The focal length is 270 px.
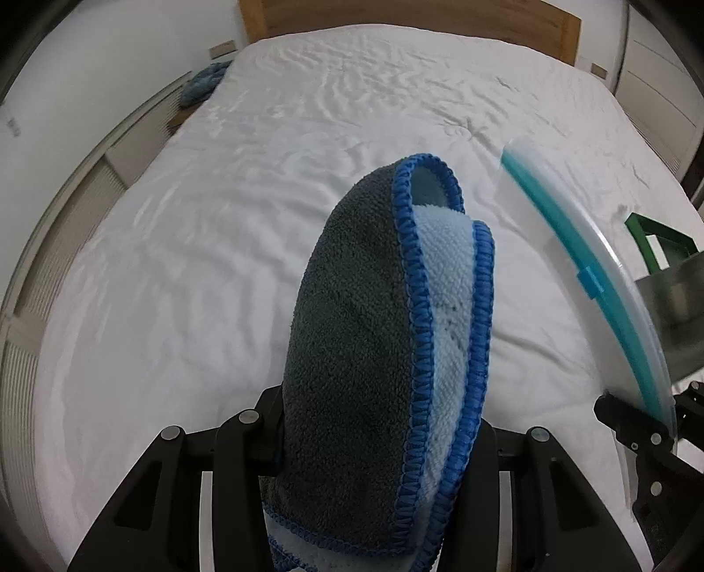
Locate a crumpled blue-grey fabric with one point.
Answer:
(204, 81)

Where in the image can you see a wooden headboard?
(409, 17)

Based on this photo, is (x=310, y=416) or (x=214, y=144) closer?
(x=310, y=416)

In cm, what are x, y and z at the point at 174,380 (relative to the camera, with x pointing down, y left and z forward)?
(7.6, 16.4, 20.2)

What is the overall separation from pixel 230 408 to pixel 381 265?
188 mm

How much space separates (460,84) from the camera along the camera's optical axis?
479 millimetres

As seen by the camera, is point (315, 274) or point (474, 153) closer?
point (315, 274)

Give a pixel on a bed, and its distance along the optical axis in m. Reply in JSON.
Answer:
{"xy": [184, 246], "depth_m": 0.279}

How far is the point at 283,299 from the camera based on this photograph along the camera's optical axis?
0.233m

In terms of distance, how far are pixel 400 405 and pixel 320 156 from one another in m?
0.356

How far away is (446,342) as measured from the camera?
0.062 m

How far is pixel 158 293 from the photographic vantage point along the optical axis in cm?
24.9

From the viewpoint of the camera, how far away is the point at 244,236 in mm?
275

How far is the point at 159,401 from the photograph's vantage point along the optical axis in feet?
0.630

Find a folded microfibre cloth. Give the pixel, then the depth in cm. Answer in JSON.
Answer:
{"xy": [364, 317], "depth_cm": 7.1}

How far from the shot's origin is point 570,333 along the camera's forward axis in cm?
19.0

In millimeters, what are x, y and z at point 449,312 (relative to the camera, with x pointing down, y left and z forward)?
(4, -23, 63)

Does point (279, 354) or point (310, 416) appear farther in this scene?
point (279, 354)

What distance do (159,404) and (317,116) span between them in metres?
0.489

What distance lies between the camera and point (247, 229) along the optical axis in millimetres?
279

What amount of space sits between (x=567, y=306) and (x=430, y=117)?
0.370 m
